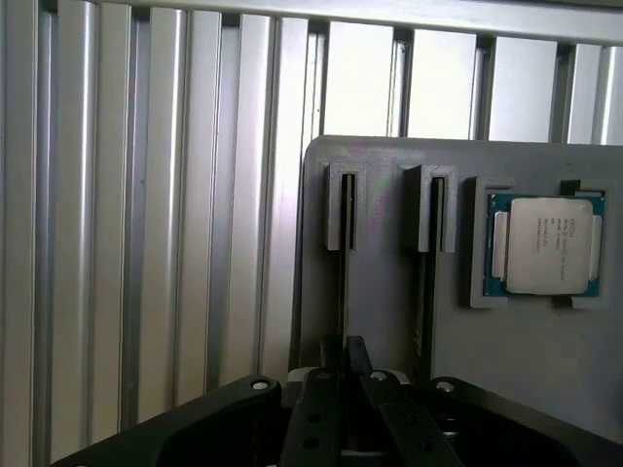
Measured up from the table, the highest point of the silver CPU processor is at 2.4 cm.
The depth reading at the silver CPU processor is 16.2 cm.
